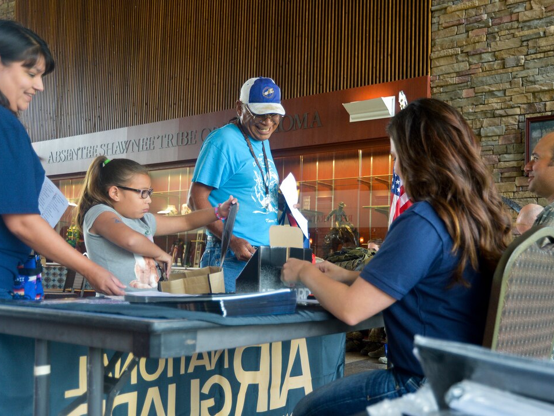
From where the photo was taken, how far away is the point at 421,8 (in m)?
6.25

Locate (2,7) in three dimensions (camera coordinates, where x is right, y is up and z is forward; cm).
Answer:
(-572, 418, 1136)

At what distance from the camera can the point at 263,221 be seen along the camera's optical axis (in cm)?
266

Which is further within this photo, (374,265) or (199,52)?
(199,52)

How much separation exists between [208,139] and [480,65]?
414cm

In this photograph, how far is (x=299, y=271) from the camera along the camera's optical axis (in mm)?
1534

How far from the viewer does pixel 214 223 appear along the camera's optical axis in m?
2.50

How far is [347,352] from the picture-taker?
5879 mm

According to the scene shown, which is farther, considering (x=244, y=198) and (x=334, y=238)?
(x=334, y=238)

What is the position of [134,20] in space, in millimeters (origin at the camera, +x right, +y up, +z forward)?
(-2411, 3183, 9273)

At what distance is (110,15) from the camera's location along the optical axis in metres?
9.62

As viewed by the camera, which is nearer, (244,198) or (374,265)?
(374,265)

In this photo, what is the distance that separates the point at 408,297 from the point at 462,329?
15 cm

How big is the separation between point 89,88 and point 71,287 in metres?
4.24

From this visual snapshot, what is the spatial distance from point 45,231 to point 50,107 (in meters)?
10.1

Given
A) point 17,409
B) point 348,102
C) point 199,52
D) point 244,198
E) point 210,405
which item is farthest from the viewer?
point 199,52

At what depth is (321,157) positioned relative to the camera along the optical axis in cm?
706

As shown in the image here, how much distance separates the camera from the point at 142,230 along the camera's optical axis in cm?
254

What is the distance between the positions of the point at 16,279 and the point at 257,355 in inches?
40.2

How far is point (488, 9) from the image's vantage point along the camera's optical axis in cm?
583

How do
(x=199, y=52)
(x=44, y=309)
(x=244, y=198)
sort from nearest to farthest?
1. (x=44, y=309)
2. (x=244, y=198)
3. (x=199, y=52)

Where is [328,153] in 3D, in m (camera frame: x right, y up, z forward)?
(0.65, 0.70, 7.00)

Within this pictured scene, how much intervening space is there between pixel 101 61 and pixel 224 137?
25.9 ft
